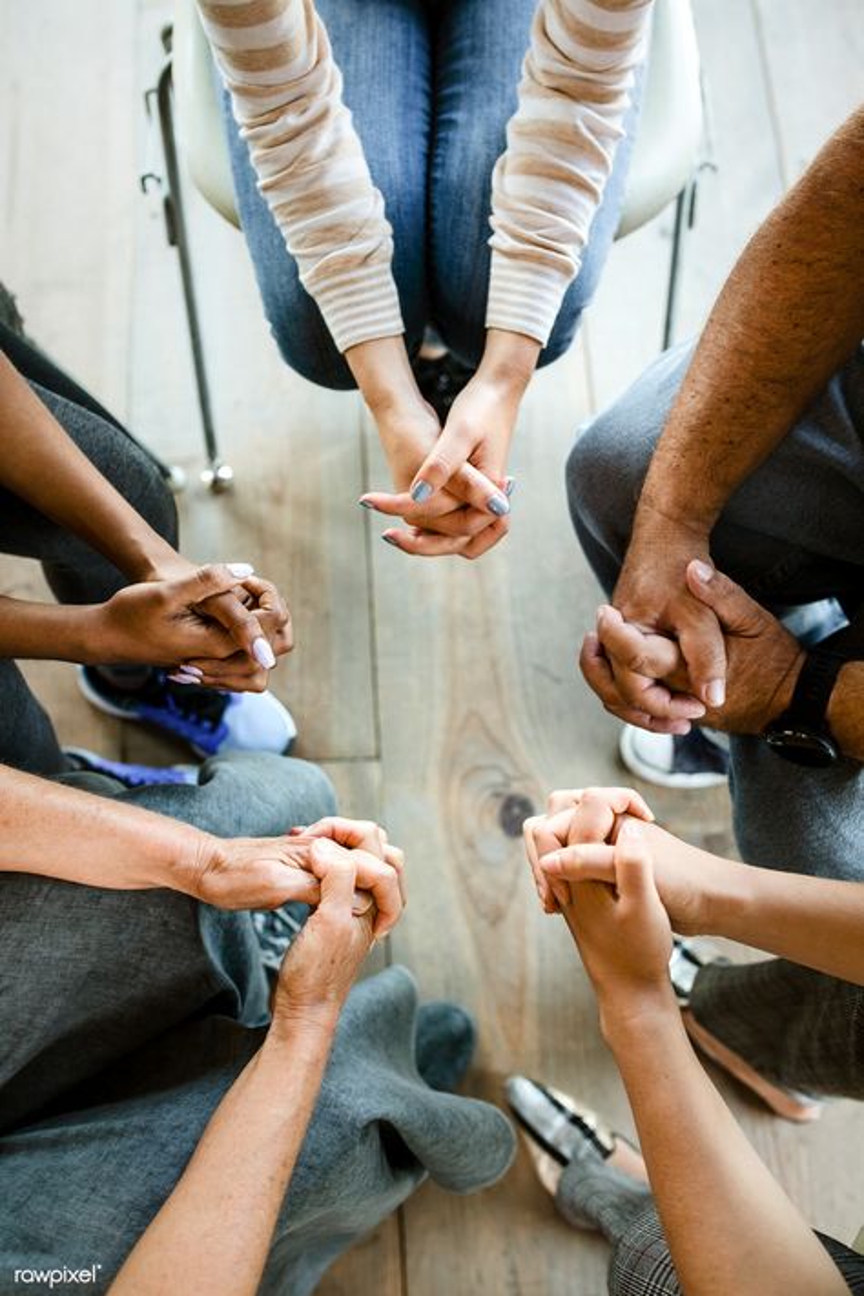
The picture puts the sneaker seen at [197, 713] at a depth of 1.52 m.
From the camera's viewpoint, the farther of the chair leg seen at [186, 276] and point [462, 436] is the chair leg seen at [186, 276].
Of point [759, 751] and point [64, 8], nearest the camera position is point [759, 751].
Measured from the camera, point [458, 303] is 1.33 m away.
